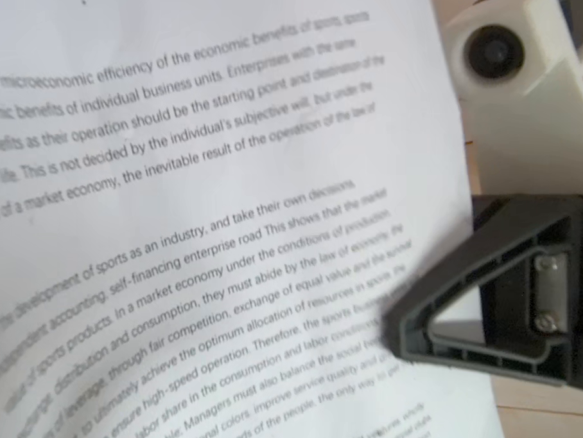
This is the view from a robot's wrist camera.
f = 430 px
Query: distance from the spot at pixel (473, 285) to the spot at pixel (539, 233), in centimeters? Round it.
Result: 4 centimeters
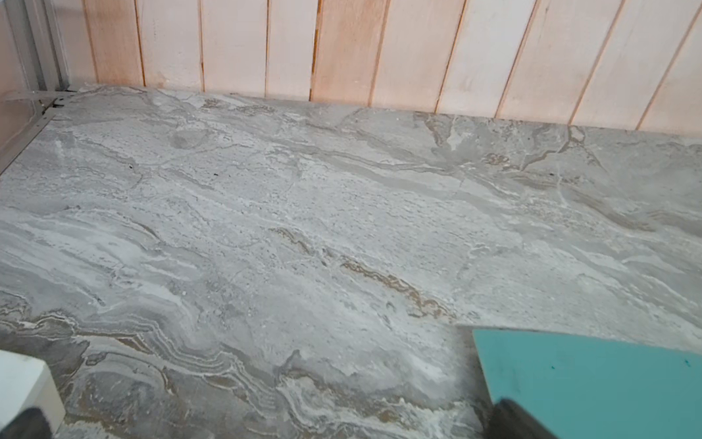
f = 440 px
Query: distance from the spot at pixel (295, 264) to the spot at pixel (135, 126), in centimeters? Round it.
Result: 20 centimeters
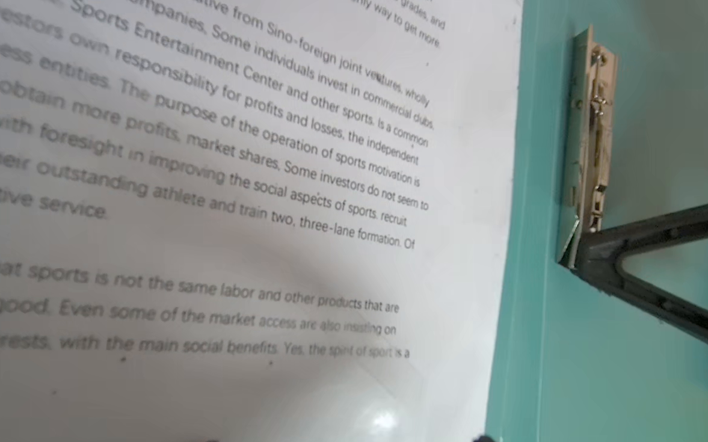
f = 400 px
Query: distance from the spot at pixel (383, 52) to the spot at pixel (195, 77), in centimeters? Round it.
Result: 6 centimeters
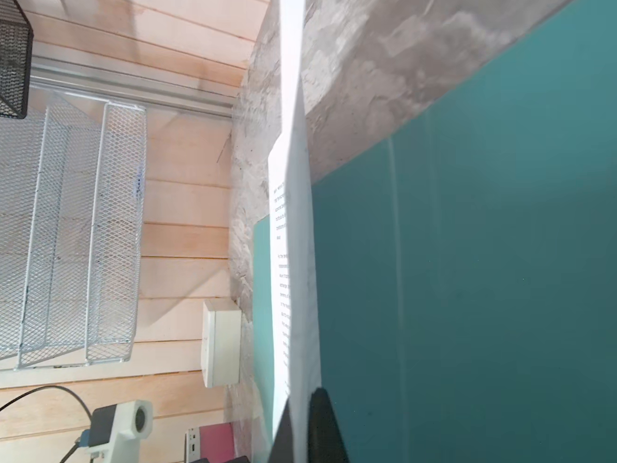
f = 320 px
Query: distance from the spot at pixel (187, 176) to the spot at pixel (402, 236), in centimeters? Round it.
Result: 53 centimeters
